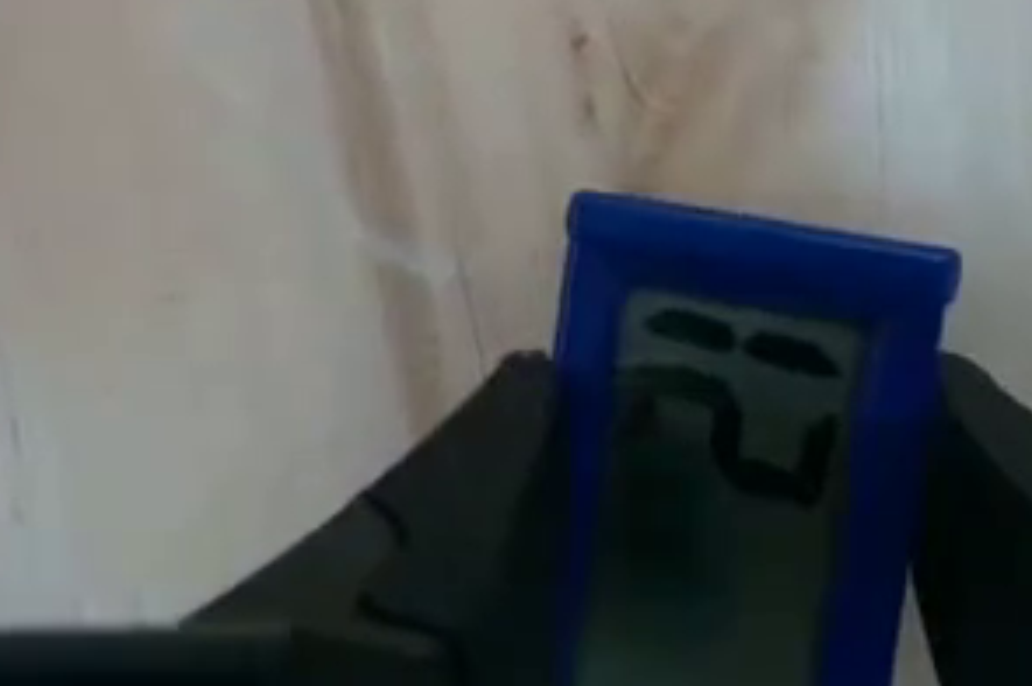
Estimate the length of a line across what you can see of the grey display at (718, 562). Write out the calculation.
Physical size ≈ 1.9 cm
Edge pixels: (595, 544), (827, 578)
Size in pixels = √((827 − 595)² + (578 − 544)²) = 234 px
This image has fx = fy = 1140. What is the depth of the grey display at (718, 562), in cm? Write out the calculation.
Distance from the camera = focal length × physical size / size in pixels = 1140 × 1.9 / 234 = 9.3 cm
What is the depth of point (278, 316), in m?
0.113
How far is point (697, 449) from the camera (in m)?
0.095
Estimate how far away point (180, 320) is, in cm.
11.4
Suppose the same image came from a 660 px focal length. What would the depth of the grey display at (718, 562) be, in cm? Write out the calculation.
Distance from the camera = focal length × physical size / size in pixels = 660 × 1.9 / 234 = 5.4 cm
